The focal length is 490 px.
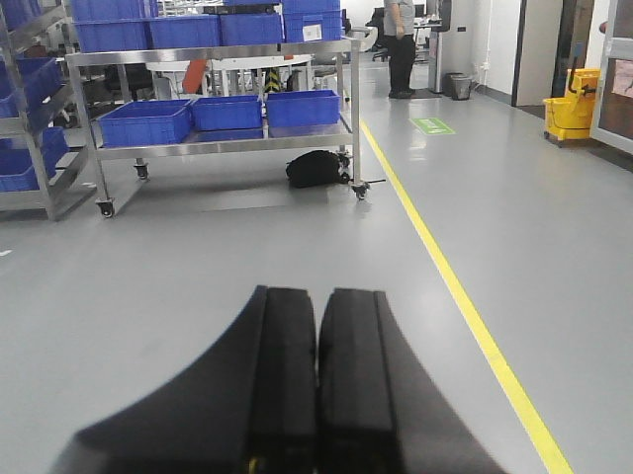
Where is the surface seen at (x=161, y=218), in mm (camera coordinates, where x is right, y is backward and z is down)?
(-777, -2621, 20)

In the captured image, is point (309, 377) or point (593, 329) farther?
point (593, 329)

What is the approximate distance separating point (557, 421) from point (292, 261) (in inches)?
45.15

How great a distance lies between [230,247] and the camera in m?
2.26

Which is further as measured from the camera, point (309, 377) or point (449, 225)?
point (449, 225)

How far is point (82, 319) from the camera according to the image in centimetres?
177.9

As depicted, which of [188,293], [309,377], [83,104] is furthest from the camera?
[83,104]

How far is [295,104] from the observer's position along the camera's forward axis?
284.6 cm

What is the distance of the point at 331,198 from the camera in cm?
276.4

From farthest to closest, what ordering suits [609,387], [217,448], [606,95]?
[606,95]
[609,387]
[217,448]

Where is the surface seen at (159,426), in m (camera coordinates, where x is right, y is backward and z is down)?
(-0.020, -0.066, 0.028)

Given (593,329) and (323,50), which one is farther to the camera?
(323,50)

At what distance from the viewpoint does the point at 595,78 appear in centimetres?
340.9

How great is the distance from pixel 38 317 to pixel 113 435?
2015 mm

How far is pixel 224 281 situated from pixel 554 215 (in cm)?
166.3

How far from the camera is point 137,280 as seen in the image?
6.626ft

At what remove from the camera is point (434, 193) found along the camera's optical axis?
9.201 feet

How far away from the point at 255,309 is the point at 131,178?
11.231ft

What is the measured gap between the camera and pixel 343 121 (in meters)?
3.07

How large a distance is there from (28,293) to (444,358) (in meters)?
1.61

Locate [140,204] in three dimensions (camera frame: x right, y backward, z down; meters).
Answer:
(-0.958, -2.830, -0.058)

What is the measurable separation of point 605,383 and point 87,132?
2440 millimetres

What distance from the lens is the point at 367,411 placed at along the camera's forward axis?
0.246 ft
